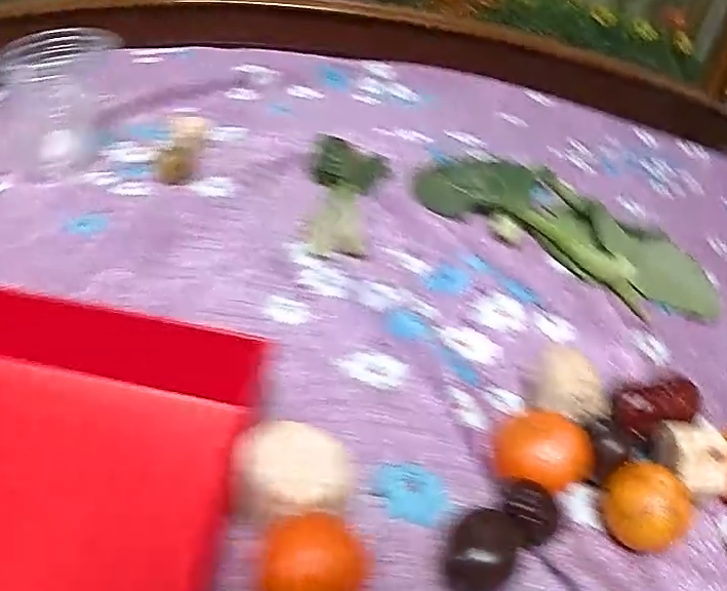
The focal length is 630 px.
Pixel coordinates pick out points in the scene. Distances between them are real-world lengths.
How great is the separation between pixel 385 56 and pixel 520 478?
120.3 centimetres

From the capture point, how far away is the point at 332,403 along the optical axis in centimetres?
24.1

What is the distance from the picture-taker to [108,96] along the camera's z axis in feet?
1.618

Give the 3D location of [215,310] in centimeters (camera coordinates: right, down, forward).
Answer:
(-6.6, 0.4, 27.9)

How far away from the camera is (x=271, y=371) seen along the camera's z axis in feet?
0.827

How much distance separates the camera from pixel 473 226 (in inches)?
15.16

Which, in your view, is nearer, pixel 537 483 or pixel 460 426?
pixel 537 483

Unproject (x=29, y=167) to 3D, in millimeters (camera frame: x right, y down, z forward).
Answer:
(-222, -96, 371)

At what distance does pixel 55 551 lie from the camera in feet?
0.548

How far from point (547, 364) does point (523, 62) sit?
3.918 feet

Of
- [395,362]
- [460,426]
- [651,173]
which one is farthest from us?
[651,173]

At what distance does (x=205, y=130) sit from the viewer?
0.415 meters

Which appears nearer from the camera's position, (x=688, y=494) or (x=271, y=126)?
(x=688, y=494)

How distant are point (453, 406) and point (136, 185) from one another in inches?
9.67

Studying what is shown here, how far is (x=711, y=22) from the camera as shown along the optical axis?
1.299 m

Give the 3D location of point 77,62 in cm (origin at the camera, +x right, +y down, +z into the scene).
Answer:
(-18.0, -15.2, 34.5)

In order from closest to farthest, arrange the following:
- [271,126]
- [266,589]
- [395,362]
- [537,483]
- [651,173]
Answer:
[266,589], [537,483], [395,362], [271,126], [651,173]

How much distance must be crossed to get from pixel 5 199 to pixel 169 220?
11.8 centimetres

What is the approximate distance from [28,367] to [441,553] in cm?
17.5

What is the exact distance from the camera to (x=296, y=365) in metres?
0.256

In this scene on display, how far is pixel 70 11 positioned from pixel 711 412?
1.318 meters

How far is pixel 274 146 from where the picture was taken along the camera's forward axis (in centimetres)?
44.1
